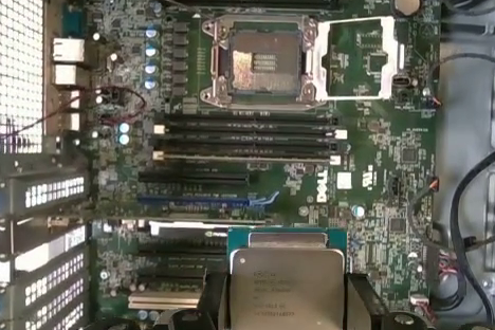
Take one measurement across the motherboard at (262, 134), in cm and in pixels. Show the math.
Actual span ≈ 28.6 cm
Edges: (88, 134), (434, 134)
Span in the image = 434 − 88 = 346 px
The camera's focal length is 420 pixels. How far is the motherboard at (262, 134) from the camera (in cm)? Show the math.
Distance = focal length × actual span ÷ span in the image = 420 × 28.6 ÷ 346 = 34.7 cm
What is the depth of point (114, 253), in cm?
35.0
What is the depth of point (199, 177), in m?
0.338
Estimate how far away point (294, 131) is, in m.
0.342
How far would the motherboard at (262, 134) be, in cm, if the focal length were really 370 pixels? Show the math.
Distance = focal length × actual span ÷ span in the image = 370 × 28.6 ÷ 346 = 30.6 cm
